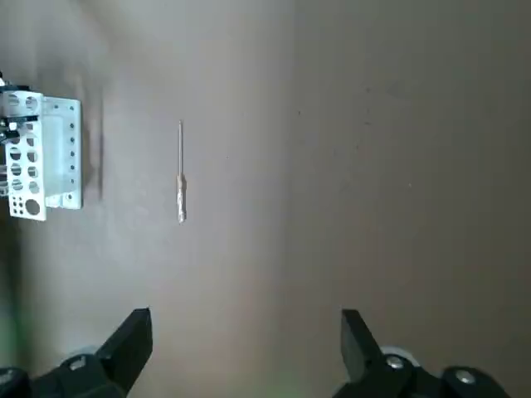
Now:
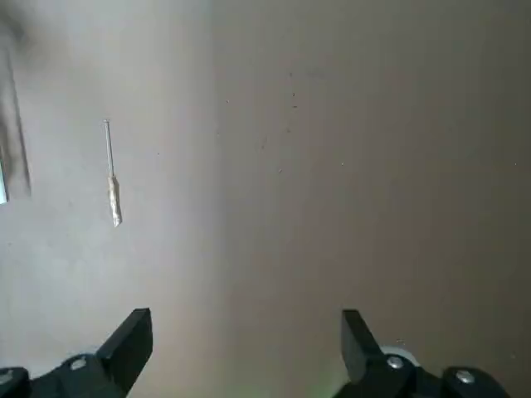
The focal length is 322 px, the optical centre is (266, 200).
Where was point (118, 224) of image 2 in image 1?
[182, 220]
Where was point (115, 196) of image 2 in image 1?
[182, 193]
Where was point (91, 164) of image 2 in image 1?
[163, 162]
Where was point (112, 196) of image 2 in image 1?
[179, 194]
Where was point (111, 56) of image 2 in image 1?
[192, 60]
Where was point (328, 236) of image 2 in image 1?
[386, 255]
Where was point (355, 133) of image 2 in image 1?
[428, 155]
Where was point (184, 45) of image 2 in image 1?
[264, 53]
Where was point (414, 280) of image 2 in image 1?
[469, 309]
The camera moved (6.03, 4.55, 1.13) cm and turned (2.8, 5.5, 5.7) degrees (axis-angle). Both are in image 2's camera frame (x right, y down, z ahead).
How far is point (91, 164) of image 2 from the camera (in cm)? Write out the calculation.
Same point in image 1: (163, 162)
Lens distortion: small
With the camera's turn undone = (163, 162) rotated by (-2.8, -5.5, -5.7) degrees = (126, 189)
Parallax in x = 126 - 91 = 35 px
Pixels from centre = 126 - 266 = -140 px
Depth = (focal length · move right - pixels from centre · move ahead) / parallax = (322 · 6.03 - (-140) · 1.13) / 35 = (1941.66 - (-158.2)) / 35 = 2099.86 / 35 = 60.0 cm
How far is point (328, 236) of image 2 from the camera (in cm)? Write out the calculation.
Same point in image 1: (386, 255)
Lens distortion: small
With the camera's turn undone = (386, 255) rotated by (-2.8, -5.5, -5.7) degrees = (358, 259)
Parallax in x = 358 - 328 = 30 px
Pixels from centre = 358 - 266 = 92 px
Depth = (focal length · move right - pixels from centre · move ahead) / parallax = (322 · 6.03 - 92 · 1.13) / 30 = (1941.66 - 103.96) / 30 = 1837.7 / 30 = 61.3 cm
